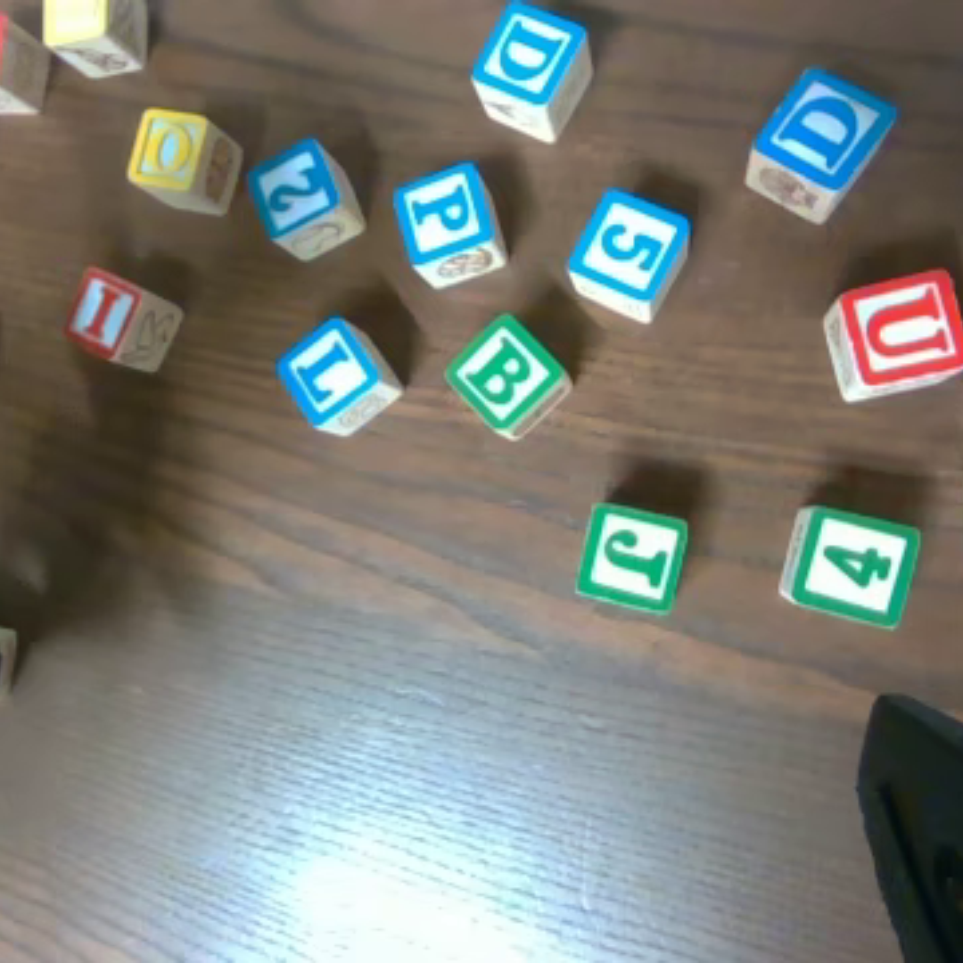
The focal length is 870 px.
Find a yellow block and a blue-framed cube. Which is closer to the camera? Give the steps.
Yellow block: pixel (169, 132), depth ≈ 33.4 cm
Blue-framed cube: pixel (830, 124), depth ≈ 26.3 cm
Comparison: 26.3 < 33.4
Closer: blue-framed cube
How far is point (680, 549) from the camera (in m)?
0.27
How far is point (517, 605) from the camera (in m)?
0.31
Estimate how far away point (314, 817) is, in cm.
33.4
